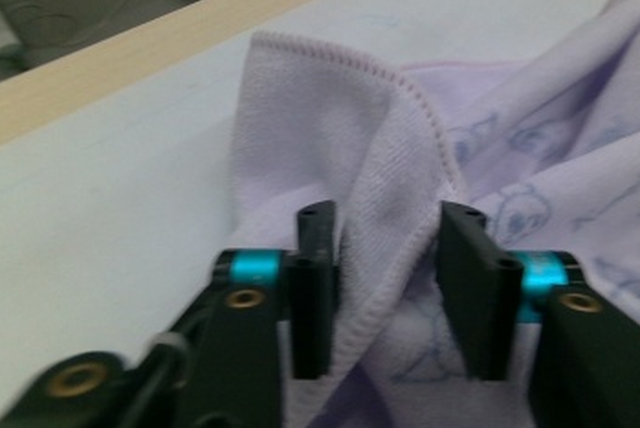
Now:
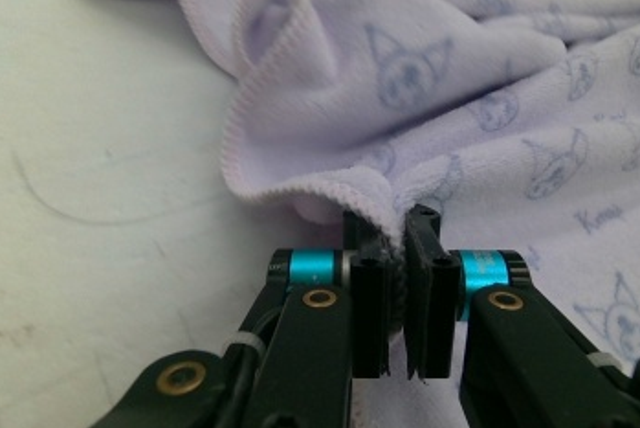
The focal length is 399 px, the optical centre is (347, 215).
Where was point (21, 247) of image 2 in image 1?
out of view
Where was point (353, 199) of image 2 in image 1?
moved
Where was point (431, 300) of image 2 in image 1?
on the gripper
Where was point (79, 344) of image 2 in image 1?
out of view
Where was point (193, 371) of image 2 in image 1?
on the gripper
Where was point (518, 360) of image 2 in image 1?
on the gripper
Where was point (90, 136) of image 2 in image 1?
out of view
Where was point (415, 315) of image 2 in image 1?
on the gripper
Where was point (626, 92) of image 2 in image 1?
out of view
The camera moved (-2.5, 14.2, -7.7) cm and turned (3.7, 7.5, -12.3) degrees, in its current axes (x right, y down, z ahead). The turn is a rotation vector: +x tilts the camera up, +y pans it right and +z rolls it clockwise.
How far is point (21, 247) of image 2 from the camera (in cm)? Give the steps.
Same point in image 1: out of view, so can't triangulate
Depth ≈ 10.2 cm
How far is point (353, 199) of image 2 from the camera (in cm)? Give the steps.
Same point in image 1: it moved, so can't triangulate
Depth ≈ 9.1 cm
